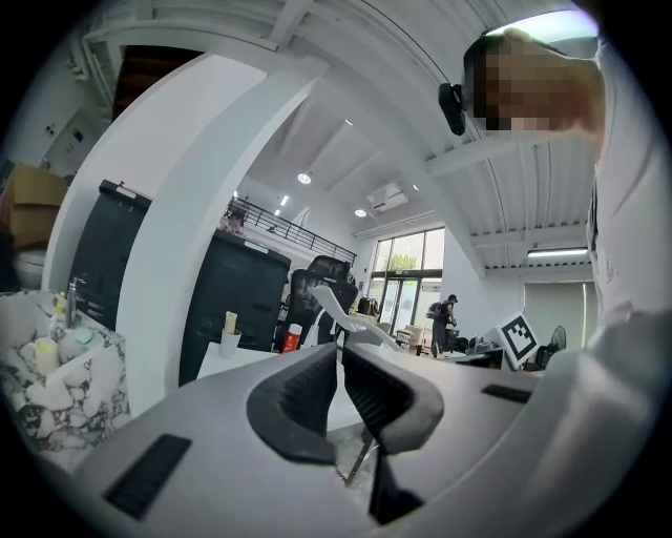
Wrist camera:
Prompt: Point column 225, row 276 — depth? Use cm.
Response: 70.6 cm.

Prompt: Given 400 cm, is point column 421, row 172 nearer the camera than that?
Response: yes

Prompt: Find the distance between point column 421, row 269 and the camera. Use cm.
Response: Point column 421, row 269 sits about 533.3 cm away.

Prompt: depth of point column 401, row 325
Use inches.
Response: Close to 209.6 in.

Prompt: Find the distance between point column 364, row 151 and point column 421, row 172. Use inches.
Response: It's about 143.8 in.

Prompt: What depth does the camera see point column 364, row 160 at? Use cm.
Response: Close to 441.6 cm.

